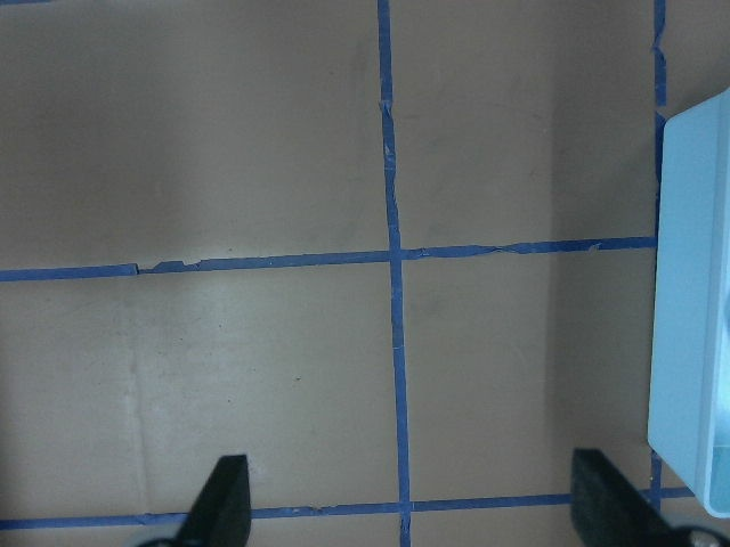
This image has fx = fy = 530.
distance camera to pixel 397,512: 50.0 cm.
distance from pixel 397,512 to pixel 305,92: 39.2 cm.
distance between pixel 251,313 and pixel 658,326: 36.1 cm.
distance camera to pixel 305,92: 45.4 cm.
